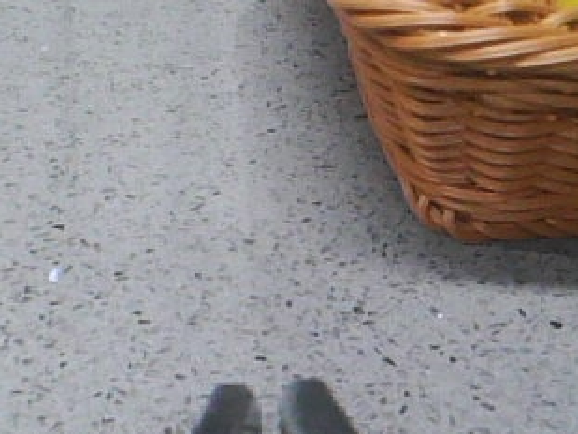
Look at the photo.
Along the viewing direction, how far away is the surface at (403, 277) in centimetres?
21.8 centimeters

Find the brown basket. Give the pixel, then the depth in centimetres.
(567, 98), 18.2 centimeters

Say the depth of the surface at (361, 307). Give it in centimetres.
20.8 centimeters

